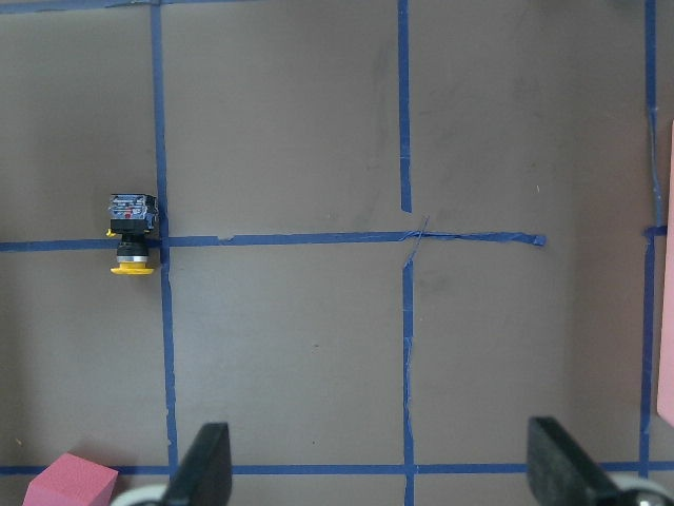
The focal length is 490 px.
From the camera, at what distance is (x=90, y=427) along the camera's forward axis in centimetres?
50.5

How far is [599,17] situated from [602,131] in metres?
0.107

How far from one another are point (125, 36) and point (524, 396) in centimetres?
53.1

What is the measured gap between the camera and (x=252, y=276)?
1.603 feet

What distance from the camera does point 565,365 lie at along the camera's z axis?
0.487 m

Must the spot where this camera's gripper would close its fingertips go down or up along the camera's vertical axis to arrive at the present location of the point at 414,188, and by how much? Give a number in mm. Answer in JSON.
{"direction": "up", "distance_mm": 123}

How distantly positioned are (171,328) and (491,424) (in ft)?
1.108

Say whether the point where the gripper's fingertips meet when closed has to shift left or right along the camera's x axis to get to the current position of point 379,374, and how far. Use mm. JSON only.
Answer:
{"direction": "right", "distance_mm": 29}

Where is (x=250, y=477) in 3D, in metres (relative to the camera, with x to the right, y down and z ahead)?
(-0.091, 0.229, 0.504)

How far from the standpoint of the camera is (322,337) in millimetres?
491

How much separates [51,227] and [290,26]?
310mm

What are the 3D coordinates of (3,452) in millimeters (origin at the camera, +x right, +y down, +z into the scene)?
(-351, 208, 509)

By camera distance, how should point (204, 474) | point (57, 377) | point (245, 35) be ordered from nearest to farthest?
point (204, 474)
point (245, 35)
point (57, 377)

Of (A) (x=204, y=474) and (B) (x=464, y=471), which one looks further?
(B) (x=464, y=471)

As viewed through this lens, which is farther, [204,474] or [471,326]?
[471,326]

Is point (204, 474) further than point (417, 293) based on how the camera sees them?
No

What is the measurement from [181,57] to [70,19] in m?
0.116

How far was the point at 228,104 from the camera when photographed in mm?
477

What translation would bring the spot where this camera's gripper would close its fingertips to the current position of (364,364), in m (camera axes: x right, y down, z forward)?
(0.015, 0.052, 0.332)

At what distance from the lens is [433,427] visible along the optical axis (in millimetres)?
495

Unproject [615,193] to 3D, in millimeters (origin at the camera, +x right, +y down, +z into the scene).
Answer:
(269, -59, 473)

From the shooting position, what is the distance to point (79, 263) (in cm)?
49.2

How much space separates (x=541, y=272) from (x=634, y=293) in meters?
0.094

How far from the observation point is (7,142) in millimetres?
485

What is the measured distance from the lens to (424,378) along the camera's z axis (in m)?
0.492

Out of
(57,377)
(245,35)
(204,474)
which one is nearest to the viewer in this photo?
(204,474)

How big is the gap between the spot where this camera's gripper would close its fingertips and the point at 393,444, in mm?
366
